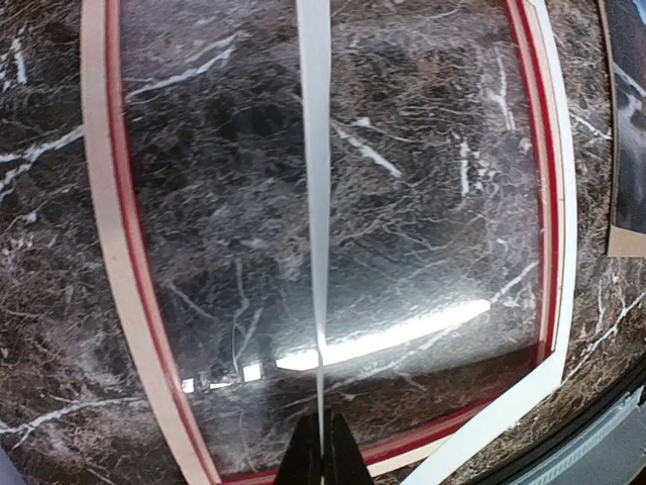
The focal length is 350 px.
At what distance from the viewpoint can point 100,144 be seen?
0.515 feet

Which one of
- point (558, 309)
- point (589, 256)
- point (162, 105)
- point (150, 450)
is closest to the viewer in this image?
point (162, 105)

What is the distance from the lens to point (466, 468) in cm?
28.1

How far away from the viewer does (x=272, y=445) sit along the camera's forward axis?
22.6 cm

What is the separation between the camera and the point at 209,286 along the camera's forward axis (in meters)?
0.200

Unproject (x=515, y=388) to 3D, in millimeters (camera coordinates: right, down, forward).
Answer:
(188, 135, 267)

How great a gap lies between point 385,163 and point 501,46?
0.151 meters

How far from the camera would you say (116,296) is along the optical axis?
171 mm

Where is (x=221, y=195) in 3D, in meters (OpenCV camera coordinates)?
(-0.054, -0.028, 0.194)

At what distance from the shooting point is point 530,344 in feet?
0.884

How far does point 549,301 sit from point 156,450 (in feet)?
1.148

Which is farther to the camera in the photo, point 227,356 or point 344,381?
point 344,381

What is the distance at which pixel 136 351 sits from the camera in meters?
0.177

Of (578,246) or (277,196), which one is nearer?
(277,196)

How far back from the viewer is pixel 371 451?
9.45 inches

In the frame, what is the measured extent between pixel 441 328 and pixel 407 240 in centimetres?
7.5

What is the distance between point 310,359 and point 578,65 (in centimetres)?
37.1
